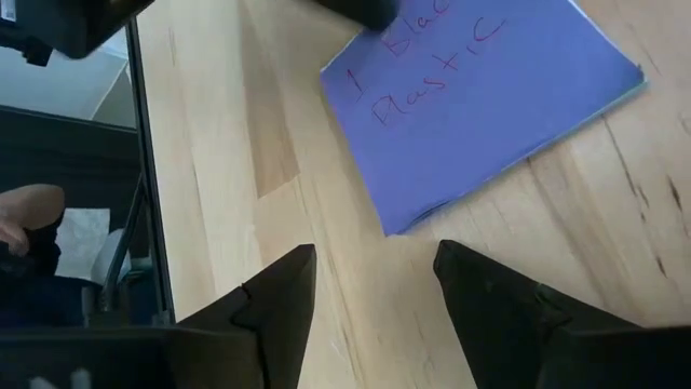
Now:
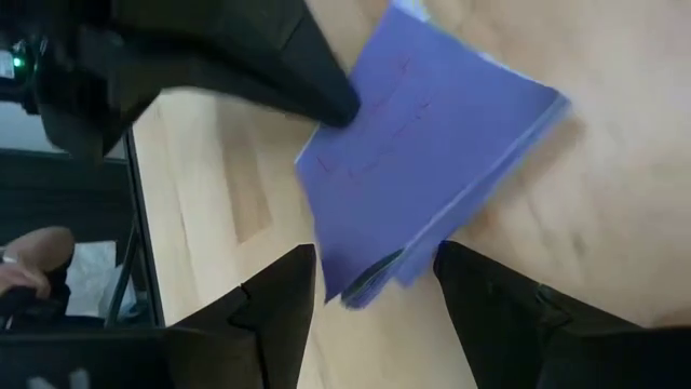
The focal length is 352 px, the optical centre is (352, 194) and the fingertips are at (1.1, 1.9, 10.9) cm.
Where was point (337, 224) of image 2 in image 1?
[375, 166]
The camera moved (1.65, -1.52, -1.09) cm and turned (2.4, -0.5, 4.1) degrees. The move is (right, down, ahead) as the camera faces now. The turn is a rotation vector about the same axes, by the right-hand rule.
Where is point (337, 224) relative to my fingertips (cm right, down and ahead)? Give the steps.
Same point in image 1: (375, 166)
Lens distortion: small
With the camera's turn undone = (375, 166) rotated by (-2.4, 0.5, -4.1) degrees = (376, 179)
Disparity in y = 179 - 224 = -45 px
Pixels from centre = 179 - 194 = -15 px
Depth = (focal length * move down - pixels from centre * move ahead) / disparity = (352 * (-1.52) - (-15) * (-1.09)) / (-45) = (-535.04 - 16.35) / (-45) = -551.39 / (-45) = 12.3 cm
Right of the camera = (x - centre x) * depth / focal length = (337 - 352) * 12.3 / 352 = -0.5 cm
Down from the camera = (y - centre y) * depth / focal length = (224 - 194) * 12.3 / 352 = 1.0 cm
Offset = (right, down, depth) - fingertips = (-0.5, 1.0, 12.3) - (1.1, 1.9, 10.9) = (-1.6, -0.9, 1.4) cm
Is that point where the fingertips would close? maybe
